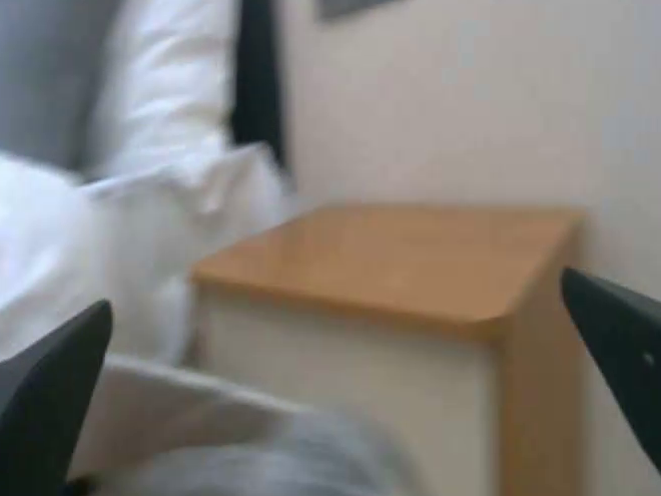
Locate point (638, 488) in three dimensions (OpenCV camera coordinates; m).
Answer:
(0.400, 0.235, 0.663)

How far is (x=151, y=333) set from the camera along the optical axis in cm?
64.1

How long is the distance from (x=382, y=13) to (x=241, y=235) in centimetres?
33.4

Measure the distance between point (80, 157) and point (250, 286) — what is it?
15.15 inches

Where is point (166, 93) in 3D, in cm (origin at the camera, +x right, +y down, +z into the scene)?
(-25.0, -17.7, 72.8)

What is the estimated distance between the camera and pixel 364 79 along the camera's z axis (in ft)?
2.565

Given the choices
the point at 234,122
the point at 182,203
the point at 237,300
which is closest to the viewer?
the point at 237,300

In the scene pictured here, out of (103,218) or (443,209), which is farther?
(443,209)

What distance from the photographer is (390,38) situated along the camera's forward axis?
74.3 centimetres

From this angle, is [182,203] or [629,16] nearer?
[629,16]

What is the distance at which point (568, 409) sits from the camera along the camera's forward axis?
1.911 ft

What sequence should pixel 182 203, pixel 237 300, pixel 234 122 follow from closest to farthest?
pixel 237 300, pixel 182 203, pixel 234 122

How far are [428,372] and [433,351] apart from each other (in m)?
0.017

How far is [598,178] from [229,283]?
1.495ft

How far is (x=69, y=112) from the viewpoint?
662mm

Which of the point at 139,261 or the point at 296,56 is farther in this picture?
the point at 296,56

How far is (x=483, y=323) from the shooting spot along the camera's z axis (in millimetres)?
379

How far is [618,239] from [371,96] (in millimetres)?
372

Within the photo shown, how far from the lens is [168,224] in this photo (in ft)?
2.202

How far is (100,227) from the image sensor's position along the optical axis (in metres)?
0.525

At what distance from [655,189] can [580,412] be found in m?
0.222

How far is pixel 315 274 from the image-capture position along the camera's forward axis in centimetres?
51.9

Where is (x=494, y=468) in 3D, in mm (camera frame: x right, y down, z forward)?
(136, 138, 419)
